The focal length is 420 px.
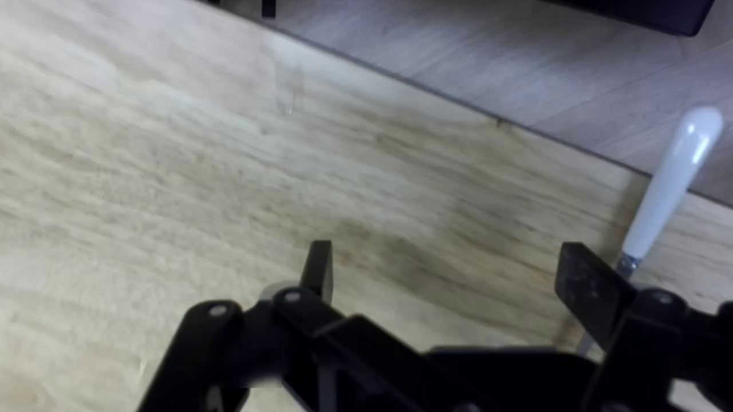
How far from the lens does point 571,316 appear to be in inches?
7.50

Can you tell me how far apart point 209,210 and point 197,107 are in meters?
0.050

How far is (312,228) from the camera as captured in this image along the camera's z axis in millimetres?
200

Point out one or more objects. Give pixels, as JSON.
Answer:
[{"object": "floor", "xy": [515, 69]}]

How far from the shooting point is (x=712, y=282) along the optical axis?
175mm

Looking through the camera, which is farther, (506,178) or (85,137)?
(85,137)

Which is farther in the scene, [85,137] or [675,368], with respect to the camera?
[85,137]

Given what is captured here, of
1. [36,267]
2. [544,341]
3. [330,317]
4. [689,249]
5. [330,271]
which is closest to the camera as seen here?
[330,317]

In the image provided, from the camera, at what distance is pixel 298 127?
18.7 cm

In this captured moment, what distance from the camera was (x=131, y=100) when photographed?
0.197 metres

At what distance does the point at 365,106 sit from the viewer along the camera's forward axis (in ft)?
0.589

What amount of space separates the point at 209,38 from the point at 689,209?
0.212m

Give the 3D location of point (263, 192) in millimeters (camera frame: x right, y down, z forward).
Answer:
(-50, -7, 199)

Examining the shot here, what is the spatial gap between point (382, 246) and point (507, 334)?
0.236 feet

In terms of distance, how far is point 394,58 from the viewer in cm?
21.0

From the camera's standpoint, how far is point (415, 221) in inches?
7.49

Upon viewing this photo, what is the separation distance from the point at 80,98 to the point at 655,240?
10.51 inches

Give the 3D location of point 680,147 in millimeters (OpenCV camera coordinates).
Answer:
(120, -23, 161)
